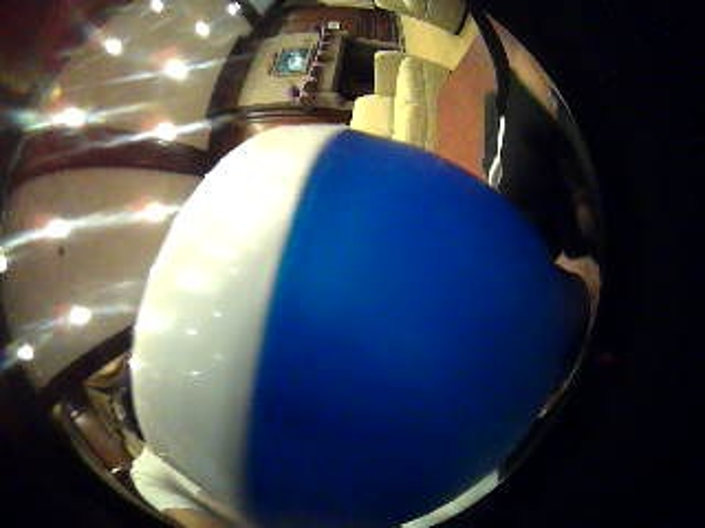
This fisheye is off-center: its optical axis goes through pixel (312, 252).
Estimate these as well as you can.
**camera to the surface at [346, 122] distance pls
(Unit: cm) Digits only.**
245.1

